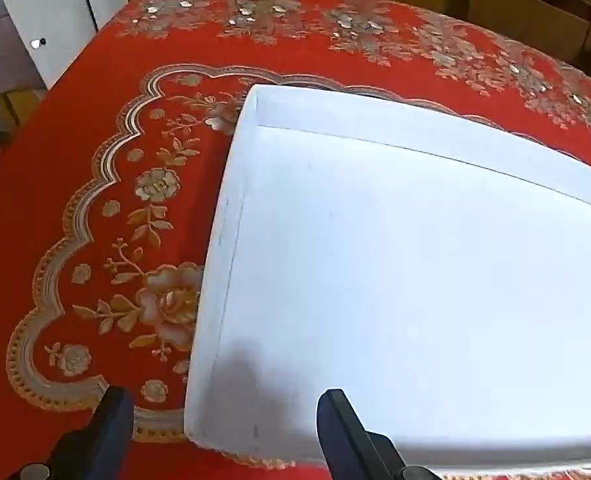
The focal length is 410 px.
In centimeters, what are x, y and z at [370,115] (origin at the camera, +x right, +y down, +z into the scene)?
(5.1, -8.3, 25.7)

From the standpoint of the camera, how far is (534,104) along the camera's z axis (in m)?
0.36

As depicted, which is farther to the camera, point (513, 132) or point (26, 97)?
point (26, 97)

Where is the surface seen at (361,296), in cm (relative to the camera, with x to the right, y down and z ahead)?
(3.4, 2.8, 20.2)

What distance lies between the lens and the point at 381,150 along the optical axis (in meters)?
0.27

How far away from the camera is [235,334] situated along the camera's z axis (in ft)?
0.60

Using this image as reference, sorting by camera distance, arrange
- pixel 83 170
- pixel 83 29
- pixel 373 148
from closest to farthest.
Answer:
pixel 83 170
pixel 373 148
pixel 83 29

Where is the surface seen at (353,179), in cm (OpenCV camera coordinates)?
(3.6, -3.8, 24.8)

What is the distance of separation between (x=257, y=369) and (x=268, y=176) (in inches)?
4.61

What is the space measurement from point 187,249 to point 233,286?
3.4 centimetres

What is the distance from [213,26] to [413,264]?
0.30 metres

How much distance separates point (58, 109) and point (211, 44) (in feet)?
0.48

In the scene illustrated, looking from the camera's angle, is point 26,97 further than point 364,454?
Yes

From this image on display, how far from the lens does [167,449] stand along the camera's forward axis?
0.15 meters

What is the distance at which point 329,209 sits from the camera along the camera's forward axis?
0.23m

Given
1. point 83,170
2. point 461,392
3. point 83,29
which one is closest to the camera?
point 461,392

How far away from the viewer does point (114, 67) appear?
306 mm

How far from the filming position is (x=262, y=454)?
0.502 feet

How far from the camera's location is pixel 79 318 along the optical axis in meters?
0.18

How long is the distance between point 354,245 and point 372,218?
23 millimetres

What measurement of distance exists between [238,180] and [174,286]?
66 millimetres

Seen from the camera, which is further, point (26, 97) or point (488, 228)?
point (26, 97)

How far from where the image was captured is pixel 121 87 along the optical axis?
0.947ft
